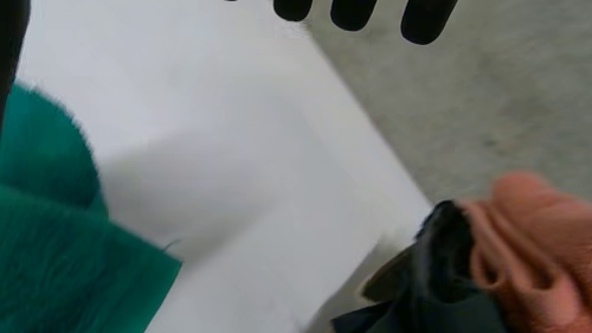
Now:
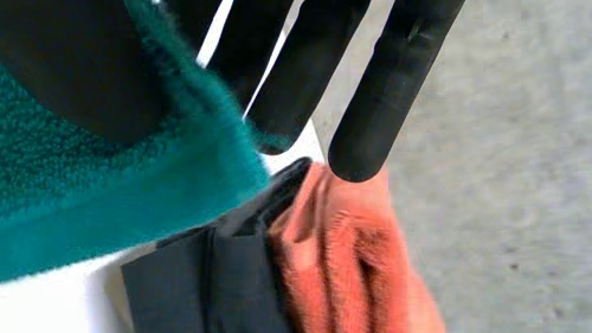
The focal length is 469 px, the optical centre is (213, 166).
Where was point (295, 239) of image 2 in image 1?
[537, 286]
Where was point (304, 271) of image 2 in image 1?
[569, 325]
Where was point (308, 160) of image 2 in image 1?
[449, 203]
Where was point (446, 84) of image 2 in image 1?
[545, 92]
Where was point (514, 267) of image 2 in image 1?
out of view
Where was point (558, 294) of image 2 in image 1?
out of view
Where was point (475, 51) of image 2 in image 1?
[566, 50]
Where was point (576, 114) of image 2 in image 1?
out of view
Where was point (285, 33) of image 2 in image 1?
[349, 94]
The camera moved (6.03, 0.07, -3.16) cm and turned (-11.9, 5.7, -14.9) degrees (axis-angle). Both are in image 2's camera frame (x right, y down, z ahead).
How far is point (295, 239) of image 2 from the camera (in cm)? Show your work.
Match in image 1: (537, 286)
Lens distortion: small
With the camera's turn undone = (537, 286) rotated by (11.9, -5.7, 14.9) degrees = (435, 248)
Disparity in x = 435 - 295 = 140 px
Pixels from centre = 435 - 213 = 222 px
Depth = (focal length × move right - pixels from centre × move ahead) / disparity = (469 × 6.03 - 222 × (-3.16)) / 140 = (2828.07 - (-701.52)) / 140 = 3529.59 / 140 = 25.2 cm
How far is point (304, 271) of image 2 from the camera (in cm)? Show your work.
Match in image 1: (569, 325)
Lens distortion: small
With the camera's turn undone = (569, 325) rotated by (11.9, -5.7, 14.9) degrees = (449, 286)
Disparity in x = 449 - 304 = 145 px
Pixels from centre = 449 - 213 = 236 px
Depth = (focal length × move right - pixels from centre × move ahead) / disparity = (469 × 6.03 - 236 × (-3.16)) / 145 = (2828.07 - (-745.76)) / 145 = 3573.83 / 145 = 24.6 cm
